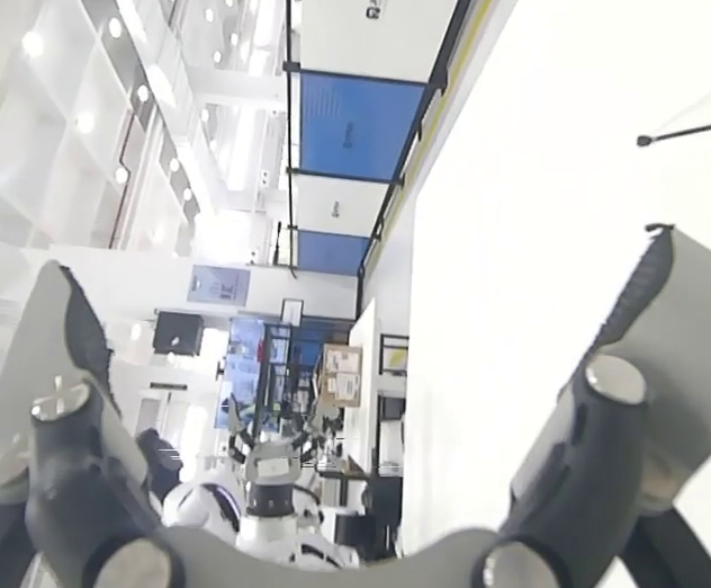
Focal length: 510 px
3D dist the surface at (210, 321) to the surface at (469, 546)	5036 millimeters.
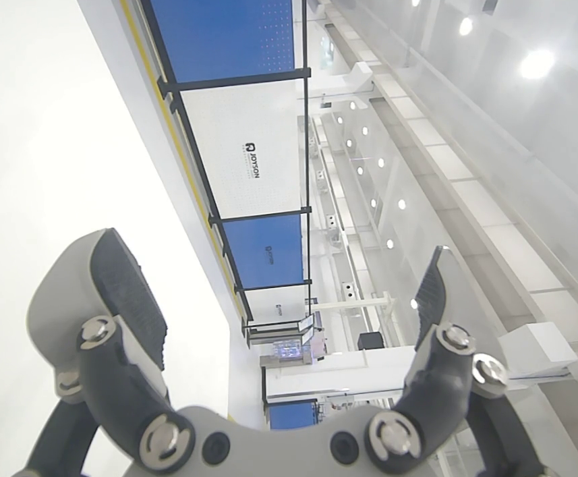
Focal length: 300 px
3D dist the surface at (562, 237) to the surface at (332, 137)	4637 millimeters.
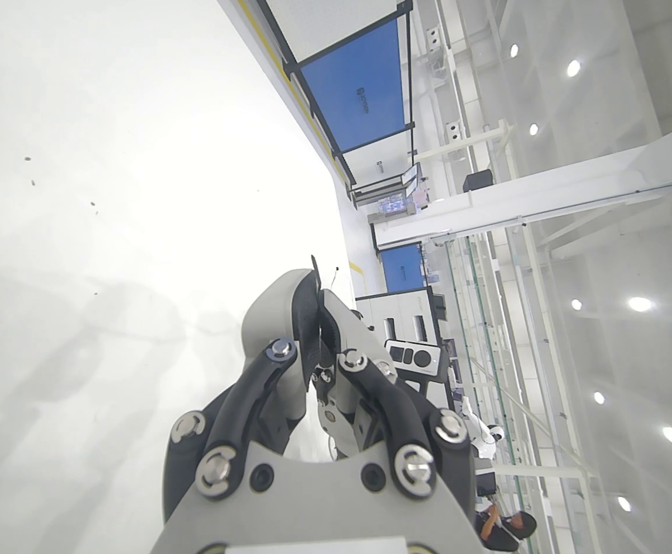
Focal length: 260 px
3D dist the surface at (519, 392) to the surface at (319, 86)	4950 millimeters.
